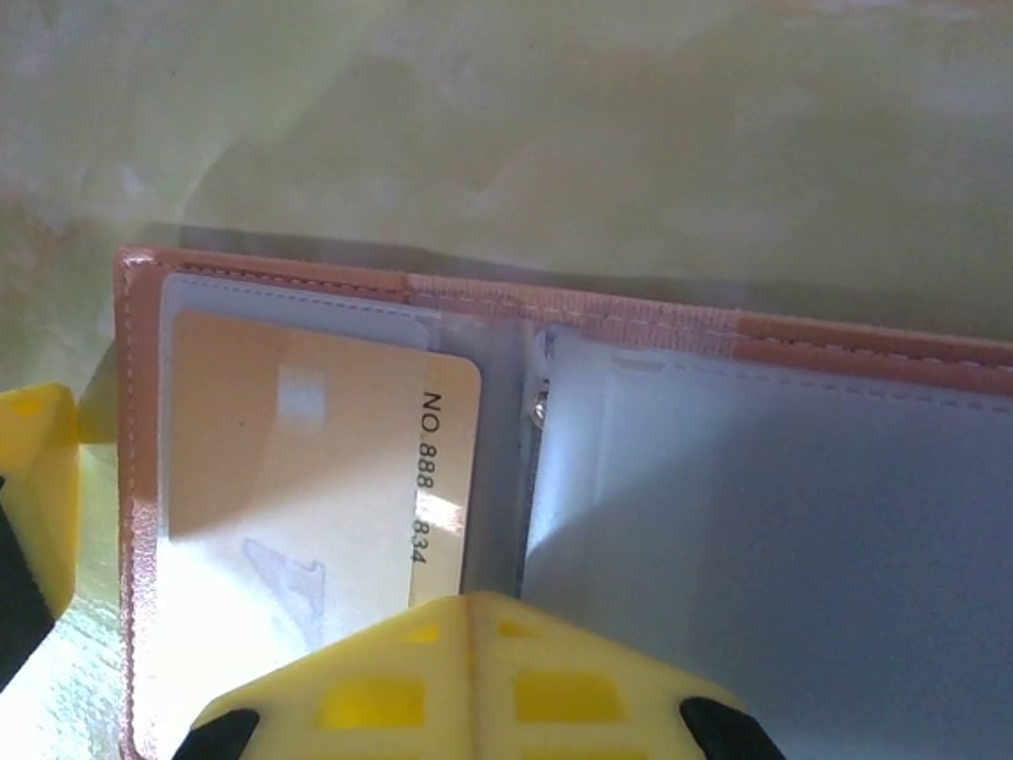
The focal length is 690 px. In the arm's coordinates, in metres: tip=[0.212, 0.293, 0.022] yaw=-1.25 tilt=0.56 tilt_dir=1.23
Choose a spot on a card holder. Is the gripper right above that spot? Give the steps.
Card holder: pixel (721, 504)
Where the gripper would land: (491, 604)
Gap right in the image ≈ 0.031 m
Gap up in the image ≈ 0.018 m
Image right, in the arm's axes = (cos(yaw), sin(yaw)) = (cos(-1.25), sin(-1.25)) = (0.315, -0.949)
Image up, in the arm's axes = (-sin(yaw), cos(yaw)) = (0.949, 0.315)
Move = gap right * image right + gap up * image up = 0.031 * (0.315, -0.949) + 0.018 * (0.949, 0.315) = (0.027, -0.024) m
Target = tip + move = (0.212, 0.293) + (0.027, -0.024) = (0.239, 0.269) m
Distance to move = sqrt(0.027^2 + (-0.024)^2) = 0.036 m
Lined up (within 0.02 m)? 0.036 >= 0.02, so no
